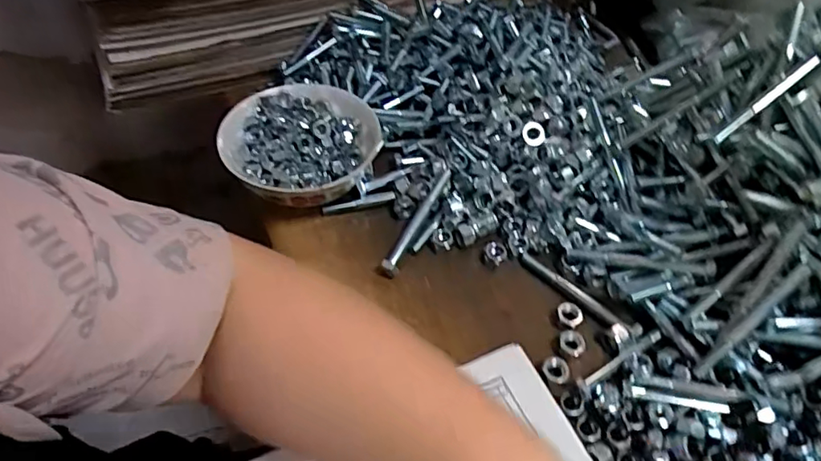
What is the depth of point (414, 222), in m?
0.47
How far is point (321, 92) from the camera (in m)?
0.47
